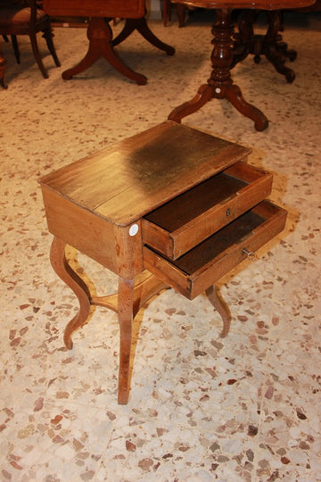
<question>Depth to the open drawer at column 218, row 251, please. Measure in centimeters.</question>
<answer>~245.1 cm</answer>
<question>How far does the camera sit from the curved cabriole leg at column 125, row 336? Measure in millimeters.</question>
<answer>~2399 mm</answer>
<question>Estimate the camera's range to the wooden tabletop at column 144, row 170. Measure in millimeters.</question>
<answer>~2388 mm</answer>
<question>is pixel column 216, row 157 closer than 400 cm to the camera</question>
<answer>yes</answer>
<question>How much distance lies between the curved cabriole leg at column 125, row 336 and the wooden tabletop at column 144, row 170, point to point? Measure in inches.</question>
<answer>~20.2 in</answer>
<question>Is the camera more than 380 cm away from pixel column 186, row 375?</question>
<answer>no</answer>
